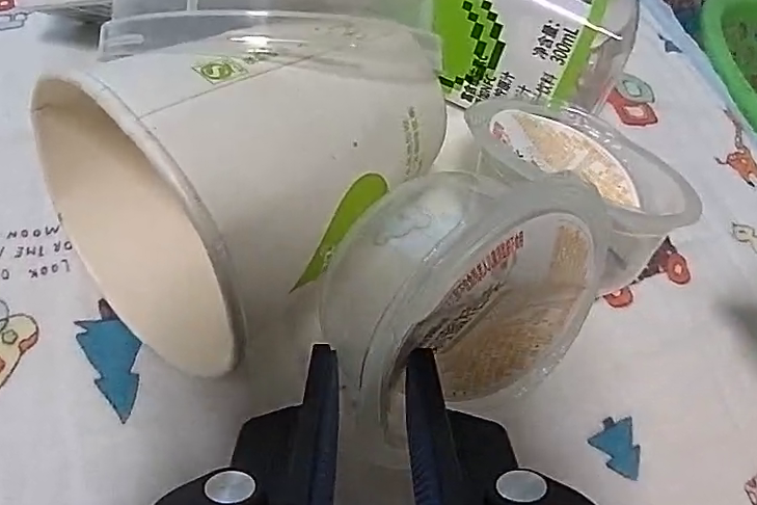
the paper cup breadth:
5.8 cm.
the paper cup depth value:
10.6 cm.
